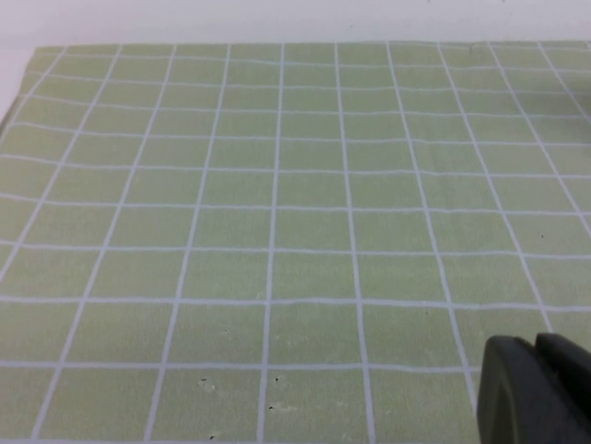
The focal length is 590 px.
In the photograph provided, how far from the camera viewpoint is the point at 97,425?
26.2 centimetres

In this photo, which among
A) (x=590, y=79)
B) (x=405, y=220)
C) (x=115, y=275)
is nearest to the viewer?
(x=115, y=275)

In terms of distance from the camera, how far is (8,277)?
330mm

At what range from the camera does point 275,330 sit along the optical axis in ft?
0.993

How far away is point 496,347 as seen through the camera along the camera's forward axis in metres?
0.106

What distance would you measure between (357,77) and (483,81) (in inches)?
4.28

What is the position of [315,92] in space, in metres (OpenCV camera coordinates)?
(0.017, -0.109, 0.496)

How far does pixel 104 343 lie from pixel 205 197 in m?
0.125

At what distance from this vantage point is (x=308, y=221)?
36.9 centimetres

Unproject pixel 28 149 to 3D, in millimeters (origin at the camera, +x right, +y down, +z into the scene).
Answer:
(-191, -52, 427)

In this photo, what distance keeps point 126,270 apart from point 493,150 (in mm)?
272

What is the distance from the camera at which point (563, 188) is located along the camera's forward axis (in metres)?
0.398

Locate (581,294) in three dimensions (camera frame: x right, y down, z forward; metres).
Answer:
(0.157, 0.040, 0.325)

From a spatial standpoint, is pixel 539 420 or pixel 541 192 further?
pixel 541 192

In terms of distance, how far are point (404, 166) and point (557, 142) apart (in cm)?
12.3

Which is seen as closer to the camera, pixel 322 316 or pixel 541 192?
pixel 322 316

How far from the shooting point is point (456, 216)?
1.228ft

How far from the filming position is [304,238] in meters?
0.357

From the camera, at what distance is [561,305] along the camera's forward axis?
12.54 inches

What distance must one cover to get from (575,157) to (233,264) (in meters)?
0.264

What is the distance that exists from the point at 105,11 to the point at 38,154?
0.664ft

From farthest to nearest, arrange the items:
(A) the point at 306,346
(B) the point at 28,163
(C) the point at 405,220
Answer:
(B) the point at 28,163
(C) the point at 405,220
(A) the point at 306,346

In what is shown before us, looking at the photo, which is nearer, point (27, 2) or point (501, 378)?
point (501, 378)
